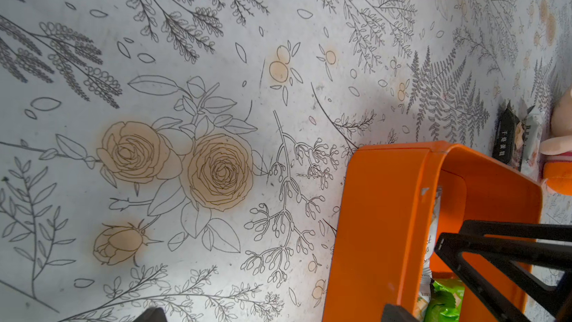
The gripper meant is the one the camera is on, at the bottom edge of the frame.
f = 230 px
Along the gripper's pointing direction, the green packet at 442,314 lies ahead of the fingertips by 6.3 centimeters.
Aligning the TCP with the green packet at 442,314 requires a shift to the right.
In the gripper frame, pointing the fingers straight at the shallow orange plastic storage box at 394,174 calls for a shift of 7.5 centimeters right and 2.9 centimeters up.
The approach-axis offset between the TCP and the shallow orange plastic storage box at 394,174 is 6.5 centimeters.
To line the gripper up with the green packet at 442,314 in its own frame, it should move 14.3 centimeters right and 8.9 centimeters down.
